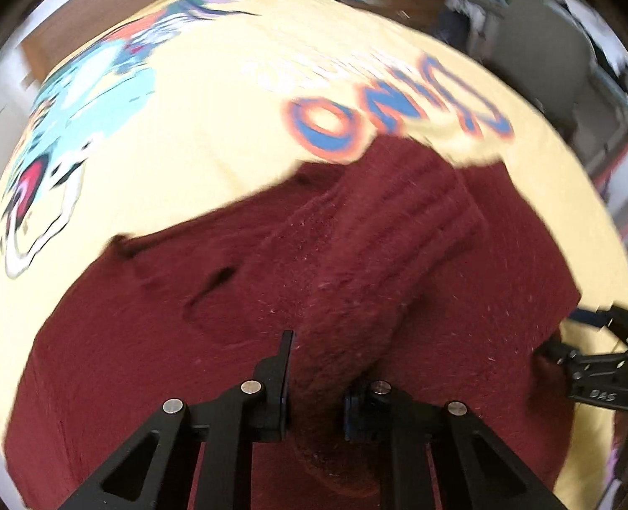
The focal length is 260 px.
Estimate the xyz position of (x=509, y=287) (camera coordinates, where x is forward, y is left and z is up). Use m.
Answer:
(0.157, -0.151, -0.023)

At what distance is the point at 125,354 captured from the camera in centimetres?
14.1

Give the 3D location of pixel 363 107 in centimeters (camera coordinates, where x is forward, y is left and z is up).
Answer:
(26.0, -5.7, 17.1)

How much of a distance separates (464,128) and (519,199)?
120 mm

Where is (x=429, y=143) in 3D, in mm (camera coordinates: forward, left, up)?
(239, -122, 121)

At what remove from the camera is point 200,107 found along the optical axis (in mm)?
273

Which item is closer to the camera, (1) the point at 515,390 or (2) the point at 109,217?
(1) the point at 515,390

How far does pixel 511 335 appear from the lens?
0.14 metres

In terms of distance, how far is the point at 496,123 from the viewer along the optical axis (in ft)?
0.88

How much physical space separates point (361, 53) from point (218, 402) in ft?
1.61

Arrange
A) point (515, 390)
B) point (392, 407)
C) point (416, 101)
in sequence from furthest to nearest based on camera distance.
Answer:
point (416, 101), point (515, 390), point (392, 407)

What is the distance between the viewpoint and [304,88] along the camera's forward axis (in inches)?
10.94

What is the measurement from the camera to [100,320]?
15.2 centimetres

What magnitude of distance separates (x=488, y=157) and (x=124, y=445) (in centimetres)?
36.4

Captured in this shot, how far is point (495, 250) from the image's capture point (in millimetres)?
170

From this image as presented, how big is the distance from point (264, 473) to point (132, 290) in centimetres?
16.0

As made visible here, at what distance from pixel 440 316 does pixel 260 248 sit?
4.99 inches

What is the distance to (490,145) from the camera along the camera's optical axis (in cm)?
24.7

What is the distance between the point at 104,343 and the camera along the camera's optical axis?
0.471 feet

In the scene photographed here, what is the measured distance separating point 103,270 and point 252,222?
0.14 meters

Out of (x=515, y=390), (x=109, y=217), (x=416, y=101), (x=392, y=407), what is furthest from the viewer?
(x=416, y=101)

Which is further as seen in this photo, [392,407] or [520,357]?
[520,357]

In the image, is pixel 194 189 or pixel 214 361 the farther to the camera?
pixel 194 189
